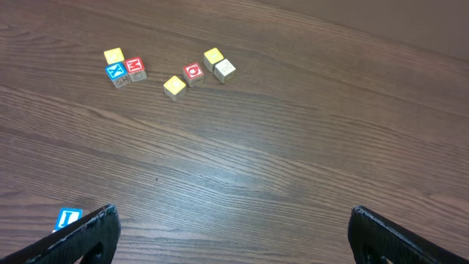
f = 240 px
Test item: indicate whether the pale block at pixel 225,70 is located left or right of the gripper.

left

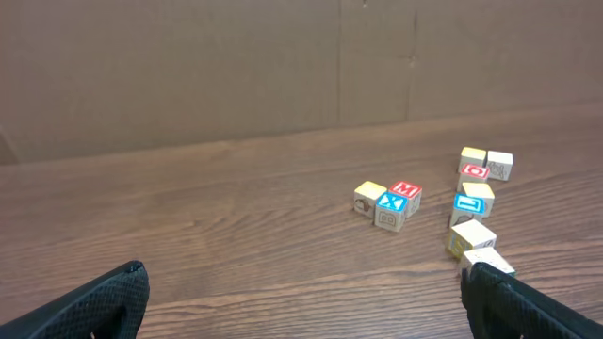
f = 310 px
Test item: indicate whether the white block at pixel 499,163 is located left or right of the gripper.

right

